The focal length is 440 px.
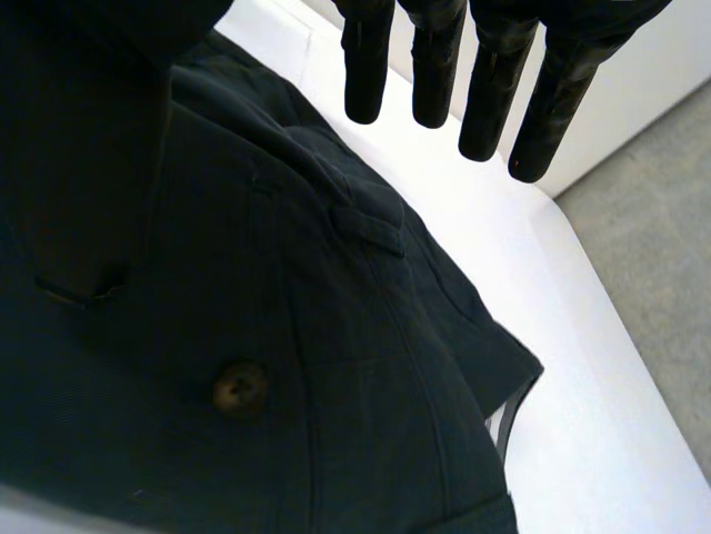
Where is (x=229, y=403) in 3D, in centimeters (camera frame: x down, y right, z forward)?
(5.2, -4.6, 16.4)

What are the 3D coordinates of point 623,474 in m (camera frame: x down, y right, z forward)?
(0.177, 0.228, 0.364)

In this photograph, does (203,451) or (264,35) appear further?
(264,35)

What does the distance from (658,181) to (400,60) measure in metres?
0.44

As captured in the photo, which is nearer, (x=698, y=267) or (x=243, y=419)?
(x=243, y=419)

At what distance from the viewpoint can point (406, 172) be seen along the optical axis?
1.468ft

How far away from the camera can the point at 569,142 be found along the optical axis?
738 millimetres

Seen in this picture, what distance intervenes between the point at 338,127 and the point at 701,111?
61.1 centimetres

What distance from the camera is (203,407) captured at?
158 millimetres

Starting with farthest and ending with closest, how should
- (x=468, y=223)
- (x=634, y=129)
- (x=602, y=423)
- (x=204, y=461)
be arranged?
(x=634, y=129) → (x=468, y=223) → (x=602, y=423) → (x=204, y=461)

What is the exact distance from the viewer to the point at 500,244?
49.6cm

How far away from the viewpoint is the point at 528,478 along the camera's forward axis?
28.1 cm

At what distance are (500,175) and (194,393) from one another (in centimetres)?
61.9

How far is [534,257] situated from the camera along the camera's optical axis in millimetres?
545

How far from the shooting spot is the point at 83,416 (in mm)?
139

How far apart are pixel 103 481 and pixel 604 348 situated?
21.10 inches

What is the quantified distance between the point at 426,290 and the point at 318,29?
16.29 inches

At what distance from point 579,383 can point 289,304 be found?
0.34 meters

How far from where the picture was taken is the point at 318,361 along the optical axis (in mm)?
191

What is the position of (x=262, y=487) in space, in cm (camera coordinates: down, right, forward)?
(8.0, -3.2, 15.6)

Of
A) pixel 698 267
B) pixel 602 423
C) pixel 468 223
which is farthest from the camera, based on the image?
pixel 698 267

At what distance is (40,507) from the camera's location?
129 mm

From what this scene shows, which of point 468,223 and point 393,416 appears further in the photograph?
point 468,223
